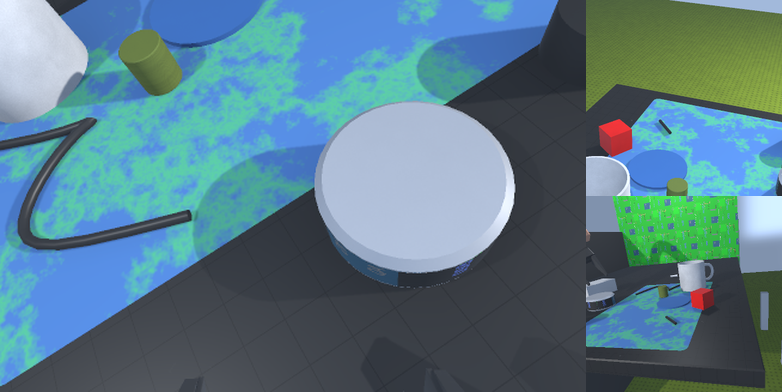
how should u move the fingers to reach the coaster @ (208, 2) (side, height, depth)
In inches, please. Format: JSON Use signs: + is right and up and forward. Answer: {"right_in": -2.4, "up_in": 5.1, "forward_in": 9.8}
So how far away from us is the cylinder @ (151, 61) in this picture, in inches? Format: JSON Answer: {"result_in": 10.2}
How big a vertical shift, in the end effector's frame, aims the gripper at the cylinder @ (151, 61), in inches? Format: JSON Count up as positive. Answer: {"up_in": 3.4}
Tell me the sideways distance I'd have to cover to line up with the can @ (414, 192). In inches, please. Format: JSON Positive means right. Answer: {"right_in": 1.9}
Gripper needs to go left or right to reach the cylinder @ (151, 61)? Format: JSON Answer: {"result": "left"}
What is the forward (approach-axis) distance from the jaw tips to the can @ (414, 192), in inches? Format: JSON Answer: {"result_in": 2.7}
